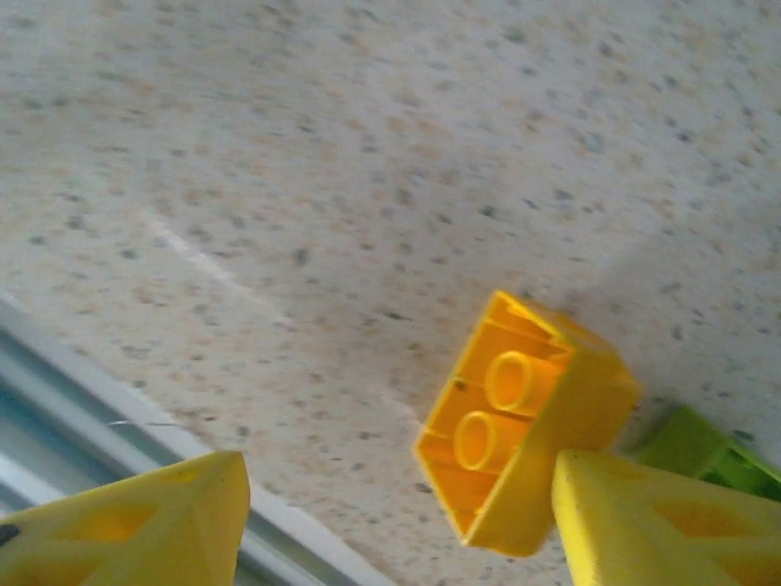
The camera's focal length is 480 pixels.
In the photo, the green lego near (708, 452) is found to the right of the gripper.
